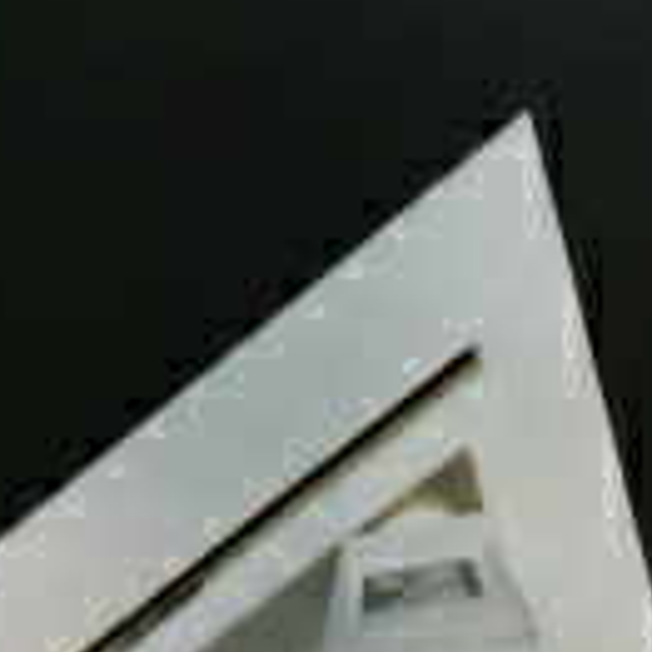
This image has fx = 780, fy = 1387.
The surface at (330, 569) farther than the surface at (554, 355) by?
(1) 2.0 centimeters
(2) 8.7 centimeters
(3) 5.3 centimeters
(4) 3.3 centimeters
4
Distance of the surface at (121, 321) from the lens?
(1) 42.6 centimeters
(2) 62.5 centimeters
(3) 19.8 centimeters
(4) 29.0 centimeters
3
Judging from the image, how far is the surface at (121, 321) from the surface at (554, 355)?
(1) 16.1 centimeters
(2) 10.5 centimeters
2
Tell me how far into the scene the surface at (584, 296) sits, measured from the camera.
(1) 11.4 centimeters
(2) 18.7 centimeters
2
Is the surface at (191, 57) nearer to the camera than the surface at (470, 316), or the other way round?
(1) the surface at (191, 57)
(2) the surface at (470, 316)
2
